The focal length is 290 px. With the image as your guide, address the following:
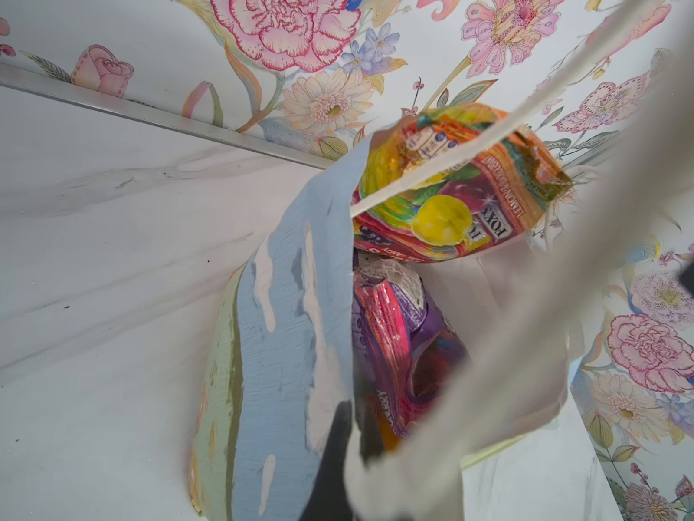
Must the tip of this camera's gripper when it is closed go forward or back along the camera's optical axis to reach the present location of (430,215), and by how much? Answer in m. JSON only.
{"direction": "forward", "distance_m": 0.070}

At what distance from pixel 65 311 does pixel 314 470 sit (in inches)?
10.40

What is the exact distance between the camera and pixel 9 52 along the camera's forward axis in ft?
0.986

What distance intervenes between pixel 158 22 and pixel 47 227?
220 mm

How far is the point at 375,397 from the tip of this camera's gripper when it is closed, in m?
0.044

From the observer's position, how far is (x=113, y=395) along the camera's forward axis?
24.7 centimetres

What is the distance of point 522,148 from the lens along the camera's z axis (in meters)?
0.147

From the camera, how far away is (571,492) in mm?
534

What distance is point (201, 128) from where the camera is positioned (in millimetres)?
401

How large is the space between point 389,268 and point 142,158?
1.023 feet

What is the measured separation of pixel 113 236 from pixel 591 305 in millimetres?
949

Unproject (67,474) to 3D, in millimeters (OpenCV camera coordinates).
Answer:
(-200, 143, 218)

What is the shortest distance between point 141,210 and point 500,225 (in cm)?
33.6

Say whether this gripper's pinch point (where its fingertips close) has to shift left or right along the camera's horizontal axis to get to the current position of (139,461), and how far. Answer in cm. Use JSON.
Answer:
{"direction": "left", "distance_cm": 16.6}

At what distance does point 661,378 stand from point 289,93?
0.904 metres

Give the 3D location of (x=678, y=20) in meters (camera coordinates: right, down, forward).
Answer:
(0.512, -0.346, 0.427)

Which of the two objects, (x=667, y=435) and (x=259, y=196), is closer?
(x=259, y=196)

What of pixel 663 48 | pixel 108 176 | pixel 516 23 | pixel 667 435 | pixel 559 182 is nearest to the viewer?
pixel 559 182

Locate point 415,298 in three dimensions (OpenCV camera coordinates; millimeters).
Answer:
(44, 22, 186)

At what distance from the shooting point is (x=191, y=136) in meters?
0.374

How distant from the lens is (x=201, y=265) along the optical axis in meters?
0.322

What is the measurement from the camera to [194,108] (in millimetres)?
395

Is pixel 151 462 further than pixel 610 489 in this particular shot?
No

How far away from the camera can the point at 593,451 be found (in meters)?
0.633

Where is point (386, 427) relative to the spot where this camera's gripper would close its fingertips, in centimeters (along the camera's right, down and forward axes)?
(2.0, 3.3, 6.1)

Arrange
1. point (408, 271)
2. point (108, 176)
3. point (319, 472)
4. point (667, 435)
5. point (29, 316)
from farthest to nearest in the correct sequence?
point (667, 435)
point (108, 176)
point (29, 316)
point (408, 271)
point (319, 472)

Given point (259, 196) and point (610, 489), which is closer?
point (259, 196)
